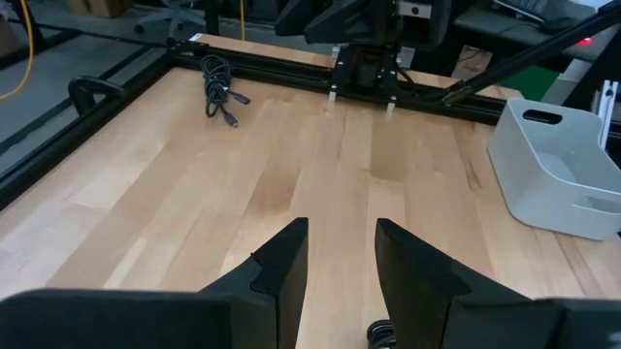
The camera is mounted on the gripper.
TCP lateral offset to the white bin seen at <544, 188>: 25 cm right
the white bin seen at <544, 188> approach-axis distance ahead of gripper: 23 cm
